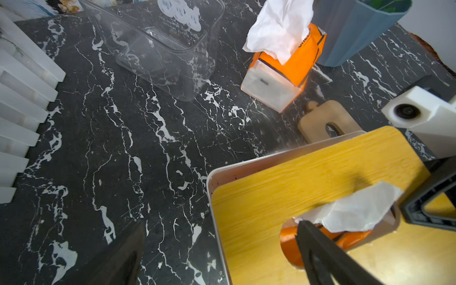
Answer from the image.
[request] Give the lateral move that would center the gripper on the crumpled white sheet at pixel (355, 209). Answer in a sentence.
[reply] Measured sideways from the fingers, the position of the crumpled white sheet at pixel (355, 209) is 11.8 cm to the right.
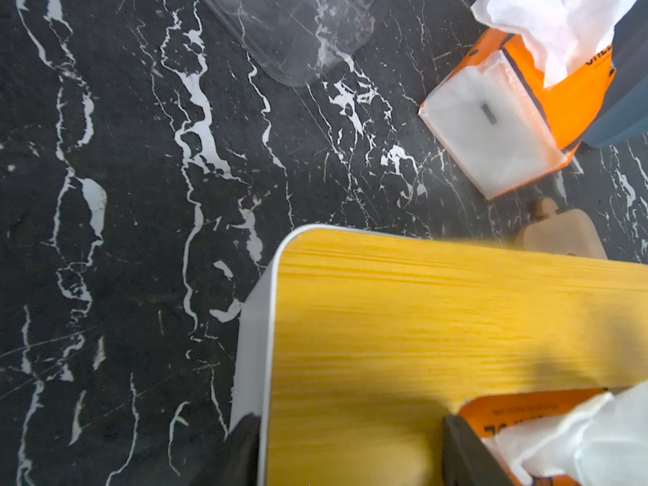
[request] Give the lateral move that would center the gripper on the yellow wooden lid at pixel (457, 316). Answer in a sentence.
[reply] Measured sideways from the fingers, the position of the yellow wooden lid at pixel (457, 316) is 3.2 cm to the right.
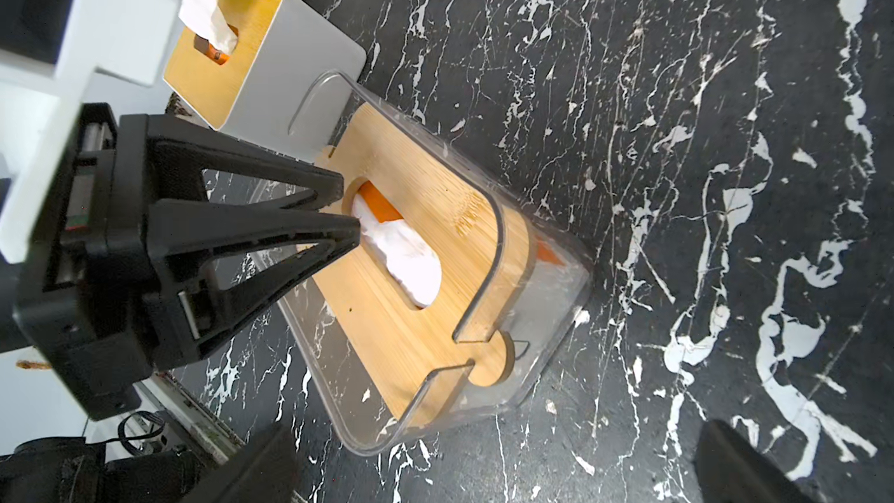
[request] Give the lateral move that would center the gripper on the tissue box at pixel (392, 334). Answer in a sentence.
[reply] Measured sideways from the fingers, the position of the tissue box at pixel (392, 334) is 5.6 cm to the left.
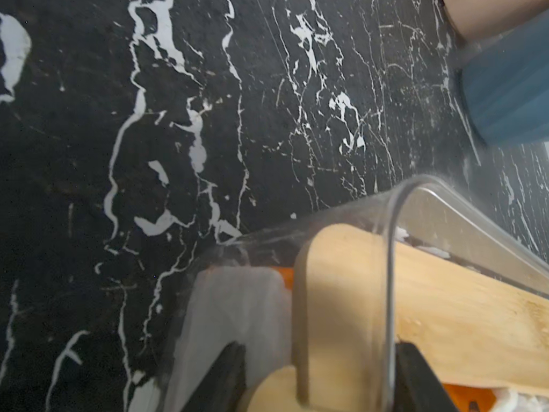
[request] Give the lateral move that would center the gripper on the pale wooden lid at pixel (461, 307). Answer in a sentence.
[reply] Measured sideways from the fingers, the position of the pale wooden lid at pixel (461, 307) is 4.9 cm to the right.
